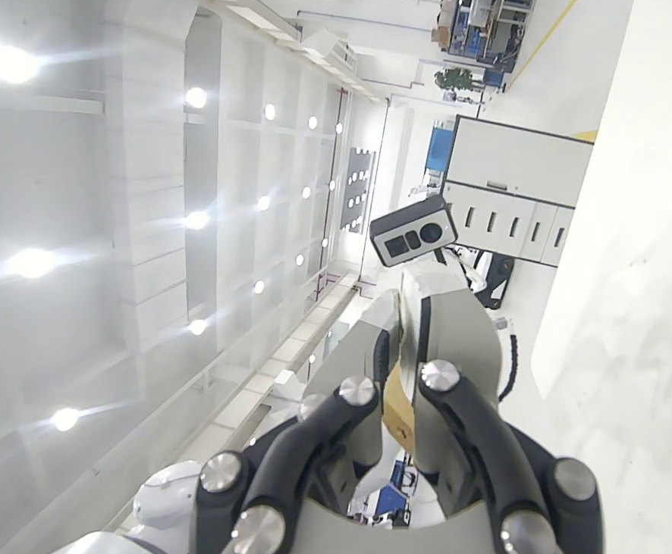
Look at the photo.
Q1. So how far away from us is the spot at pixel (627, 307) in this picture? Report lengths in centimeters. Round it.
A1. 33

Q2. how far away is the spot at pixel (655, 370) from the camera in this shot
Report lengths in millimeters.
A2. 271

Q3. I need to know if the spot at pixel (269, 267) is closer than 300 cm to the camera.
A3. Nope

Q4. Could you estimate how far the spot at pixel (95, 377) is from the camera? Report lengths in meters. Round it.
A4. 3.78

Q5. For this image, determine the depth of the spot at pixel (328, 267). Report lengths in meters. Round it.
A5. 7.37

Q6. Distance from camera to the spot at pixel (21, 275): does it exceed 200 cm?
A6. Yep

